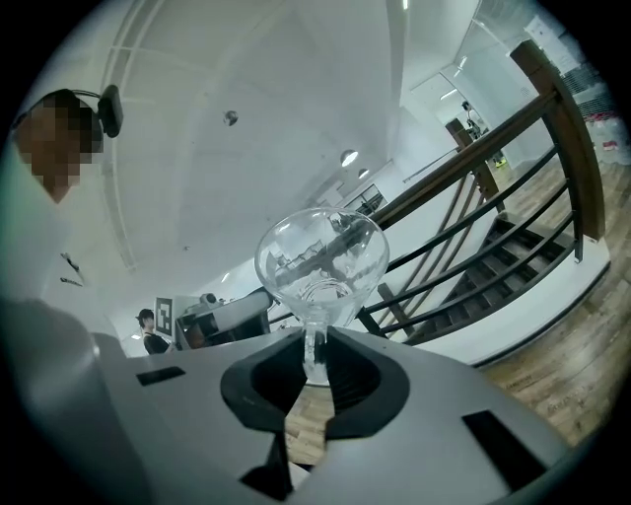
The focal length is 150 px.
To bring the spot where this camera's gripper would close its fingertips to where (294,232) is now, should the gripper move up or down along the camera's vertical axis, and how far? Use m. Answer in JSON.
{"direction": "up", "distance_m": 0.073}

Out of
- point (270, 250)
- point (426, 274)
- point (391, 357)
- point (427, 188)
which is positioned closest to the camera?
point (391, 357)

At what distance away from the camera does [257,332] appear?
0.664ft

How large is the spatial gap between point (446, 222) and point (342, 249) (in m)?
2.235

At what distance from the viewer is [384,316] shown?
2.465m

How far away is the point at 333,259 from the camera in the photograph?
0.133 meters

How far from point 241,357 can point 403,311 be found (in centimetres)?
280.1

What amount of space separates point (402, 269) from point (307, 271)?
2465mm

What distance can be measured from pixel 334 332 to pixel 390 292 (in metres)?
2.612

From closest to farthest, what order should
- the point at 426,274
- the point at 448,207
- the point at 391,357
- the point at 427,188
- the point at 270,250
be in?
the point at 391,357
the point at 270,250
the point at 427,188
the point at 448,207
the point at 426,274

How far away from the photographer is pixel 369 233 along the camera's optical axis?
0.117 meters

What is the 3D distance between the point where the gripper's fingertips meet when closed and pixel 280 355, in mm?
38

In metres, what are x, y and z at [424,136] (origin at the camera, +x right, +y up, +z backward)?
(1.969, 2.264, -2.014)

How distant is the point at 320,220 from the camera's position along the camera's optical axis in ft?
0.407

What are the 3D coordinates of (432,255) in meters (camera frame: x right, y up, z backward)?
(1.631, 0.004, -1.870)

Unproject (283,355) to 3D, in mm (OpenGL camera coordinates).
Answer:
(-20, -55, -73)

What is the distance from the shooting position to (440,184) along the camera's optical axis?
1.500 feet

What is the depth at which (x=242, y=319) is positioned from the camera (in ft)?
0.542

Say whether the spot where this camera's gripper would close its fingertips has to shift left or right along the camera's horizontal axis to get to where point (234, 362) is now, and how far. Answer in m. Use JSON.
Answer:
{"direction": "left", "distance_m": 0.034}

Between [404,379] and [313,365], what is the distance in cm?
6.3

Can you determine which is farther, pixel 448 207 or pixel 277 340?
pixel 448 207

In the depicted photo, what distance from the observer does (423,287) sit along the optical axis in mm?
657

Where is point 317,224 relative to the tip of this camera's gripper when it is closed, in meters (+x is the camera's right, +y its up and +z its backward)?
(0.005, 0.080, -0.019)

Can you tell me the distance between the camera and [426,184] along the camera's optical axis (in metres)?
0.472

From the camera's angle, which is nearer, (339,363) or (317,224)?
(339,363)

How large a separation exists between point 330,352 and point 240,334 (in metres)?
0.173

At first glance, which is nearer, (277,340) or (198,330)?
(277,340)
